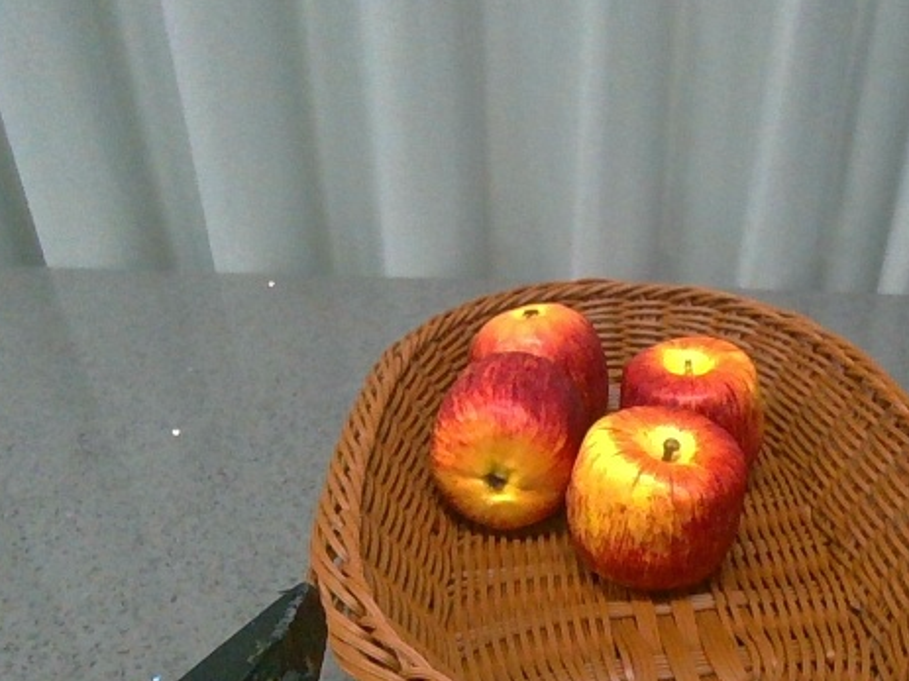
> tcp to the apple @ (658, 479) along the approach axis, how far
Roughly 15.6 cm.
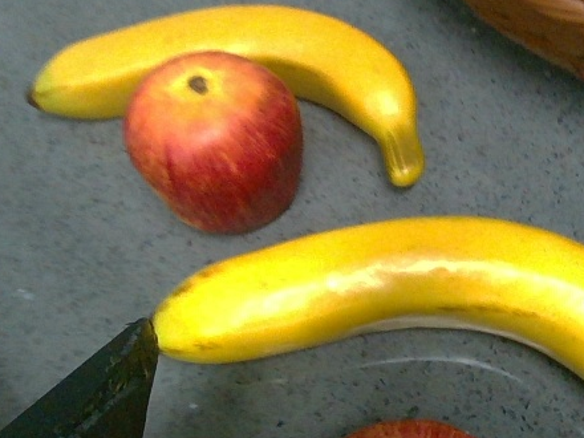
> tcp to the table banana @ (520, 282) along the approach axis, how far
Roughly 6.4 cm.
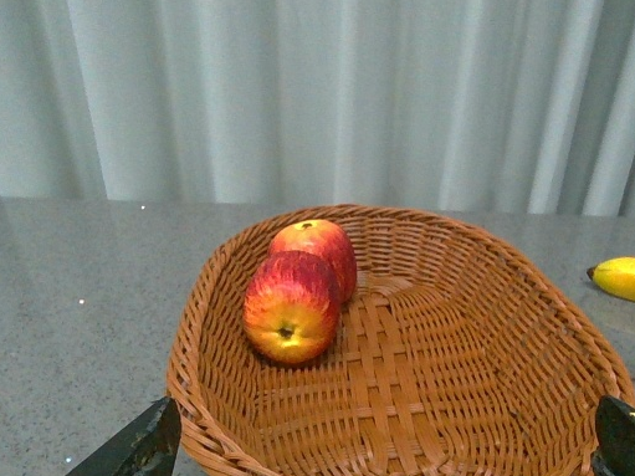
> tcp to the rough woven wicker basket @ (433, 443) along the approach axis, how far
Roughly 12.4 cm.
